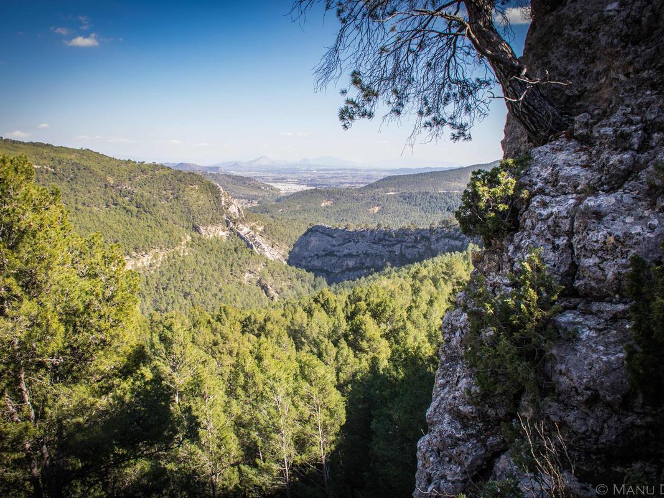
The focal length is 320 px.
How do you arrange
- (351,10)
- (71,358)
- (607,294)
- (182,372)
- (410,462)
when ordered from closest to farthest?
(607,294) → (351,10) → (71,358) → (410,462) → (182,372)

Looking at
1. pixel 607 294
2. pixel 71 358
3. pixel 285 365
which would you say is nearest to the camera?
pixel 607 294

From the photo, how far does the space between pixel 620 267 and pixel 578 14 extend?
552cm

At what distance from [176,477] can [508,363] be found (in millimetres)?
13511

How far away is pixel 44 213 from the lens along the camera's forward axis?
6931 millimetres

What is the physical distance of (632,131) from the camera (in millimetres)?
5399

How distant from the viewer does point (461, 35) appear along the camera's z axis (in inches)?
246

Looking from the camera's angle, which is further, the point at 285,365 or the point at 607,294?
the point at 285,365

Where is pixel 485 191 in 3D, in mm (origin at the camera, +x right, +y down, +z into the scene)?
(3035, -1147, 6611)

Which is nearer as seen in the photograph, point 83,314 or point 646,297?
point 646,297

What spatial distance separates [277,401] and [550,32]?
15.5 m

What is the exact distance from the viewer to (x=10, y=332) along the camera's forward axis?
19.7 ft

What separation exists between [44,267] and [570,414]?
9.75m

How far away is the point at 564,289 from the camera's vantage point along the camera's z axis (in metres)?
5.36

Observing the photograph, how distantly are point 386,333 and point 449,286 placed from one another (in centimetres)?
2087

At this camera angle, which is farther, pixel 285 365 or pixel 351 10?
pixel 285 365

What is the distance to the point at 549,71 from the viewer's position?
22.9ft

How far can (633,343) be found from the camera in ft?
12.7

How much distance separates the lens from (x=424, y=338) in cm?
2053

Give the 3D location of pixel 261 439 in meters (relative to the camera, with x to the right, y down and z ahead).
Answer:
(-3.24, 8.68, 14.71)

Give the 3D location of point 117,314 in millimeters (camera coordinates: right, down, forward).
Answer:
(-5086, 1537, 7459)

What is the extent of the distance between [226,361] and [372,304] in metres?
15.3

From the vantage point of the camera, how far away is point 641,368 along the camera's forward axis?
351cm
